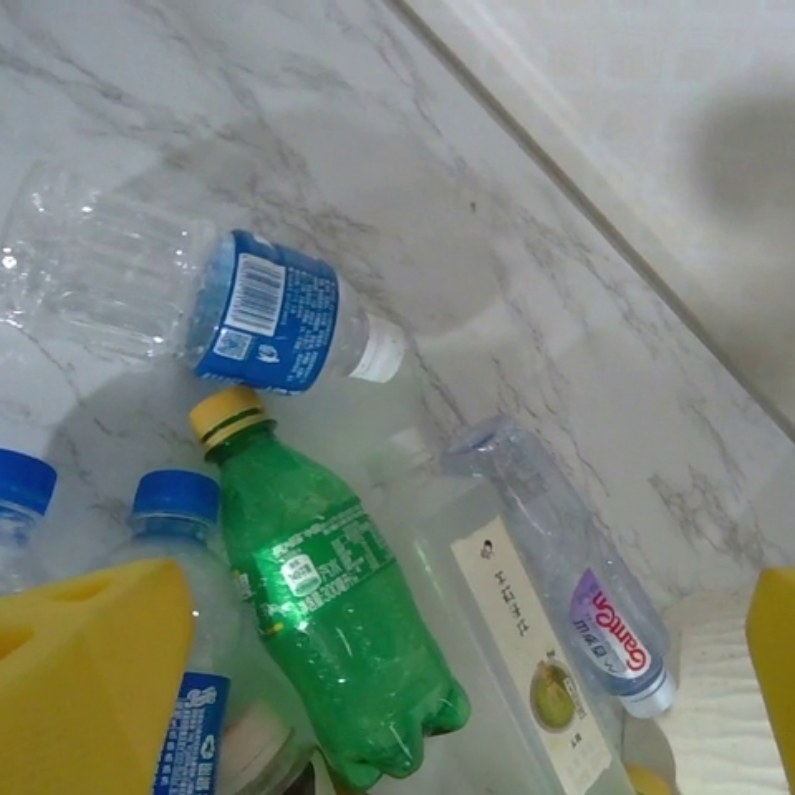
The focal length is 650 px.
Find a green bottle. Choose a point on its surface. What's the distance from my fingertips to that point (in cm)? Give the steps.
Where the fingertips would meet: pixel (469, 596), depth ≈ 9.5 cm
Green bottle: pixel (325, 613), depth ≈ 23.3 cm
Forward = object depth - fingertip depth = 23.3 - 9.5 = 13.8 cm
Right of the fingertips ≈ -5.1 cm
Down from the fingertips ≈ 4.9 cm
Distance = √(forward² + right² + down²) = √(13.8² + (-5.1)² + 4.9²) = 15.5 cm
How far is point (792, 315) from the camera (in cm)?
56.7
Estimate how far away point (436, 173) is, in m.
0.432
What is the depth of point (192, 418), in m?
0.262
